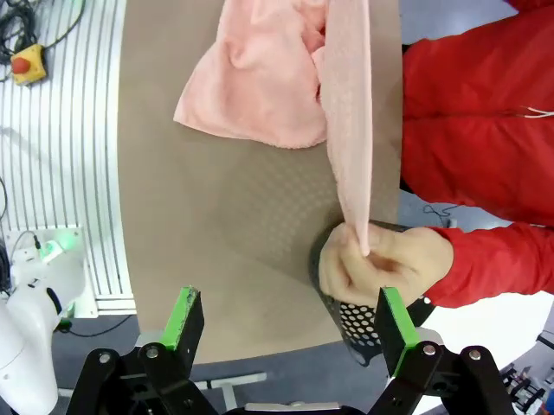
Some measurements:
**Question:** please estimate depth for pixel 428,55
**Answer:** 57.0 cm.

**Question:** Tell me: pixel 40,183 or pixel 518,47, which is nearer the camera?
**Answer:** Pixel 518,47.

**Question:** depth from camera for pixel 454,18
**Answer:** 162.0 cm.

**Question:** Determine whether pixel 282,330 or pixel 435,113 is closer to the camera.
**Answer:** Pixel 435,113.

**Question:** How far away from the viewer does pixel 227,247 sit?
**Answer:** 61.6 cm.

